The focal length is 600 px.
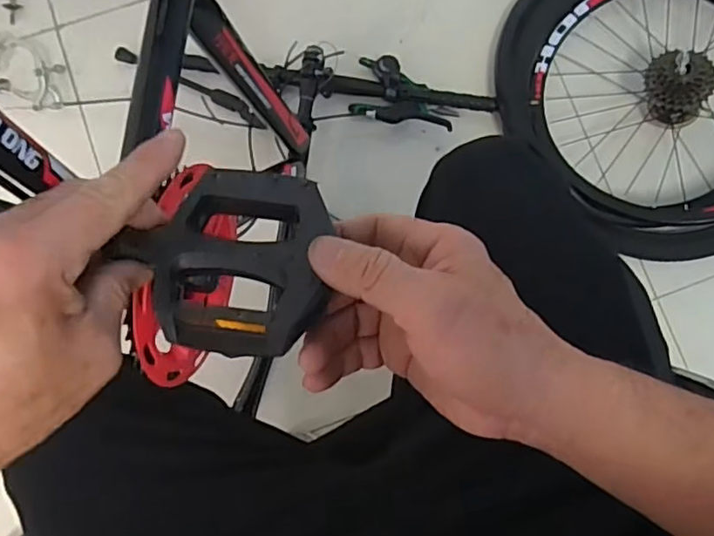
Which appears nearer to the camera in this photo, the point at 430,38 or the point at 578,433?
the point at 578,433

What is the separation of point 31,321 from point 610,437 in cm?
24.2

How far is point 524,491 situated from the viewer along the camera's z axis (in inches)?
15.90

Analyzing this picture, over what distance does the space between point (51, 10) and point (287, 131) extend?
0.552 metres

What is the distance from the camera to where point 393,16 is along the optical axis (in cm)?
103.7

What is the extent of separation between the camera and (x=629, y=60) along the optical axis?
962mm

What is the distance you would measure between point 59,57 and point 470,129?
70.0cm

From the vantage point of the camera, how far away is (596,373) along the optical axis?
0.867 feet

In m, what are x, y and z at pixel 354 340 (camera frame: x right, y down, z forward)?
(0.000, 0.039, 0.329)

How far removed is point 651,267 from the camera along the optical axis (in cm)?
96.0

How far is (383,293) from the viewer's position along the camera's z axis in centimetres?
27.0

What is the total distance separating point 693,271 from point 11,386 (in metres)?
0.977

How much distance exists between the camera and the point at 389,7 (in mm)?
1040

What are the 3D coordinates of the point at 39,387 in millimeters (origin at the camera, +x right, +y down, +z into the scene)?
(-122, 46, 248)

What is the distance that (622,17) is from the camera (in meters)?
0.965

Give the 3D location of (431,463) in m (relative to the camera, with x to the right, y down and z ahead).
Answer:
(0.057, 0.144, 0.444)

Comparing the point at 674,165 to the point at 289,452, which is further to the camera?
the point at 674,165

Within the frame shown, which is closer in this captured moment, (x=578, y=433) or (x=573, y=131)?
(x=578, y=433)

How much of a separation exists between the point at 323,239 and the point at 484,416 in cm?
11.4

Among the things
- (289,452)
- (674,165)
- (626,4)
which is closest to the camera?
(289,452)

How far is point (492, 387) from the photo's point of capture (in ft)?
0.877

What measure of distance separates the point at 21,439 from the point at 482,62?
3.008 feet

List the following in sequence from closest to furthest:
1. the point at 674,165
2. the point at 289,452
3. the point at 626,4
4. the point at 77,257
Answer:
the point at 77,257
the point at 289,452
the point at 674,165
the point at 626,4
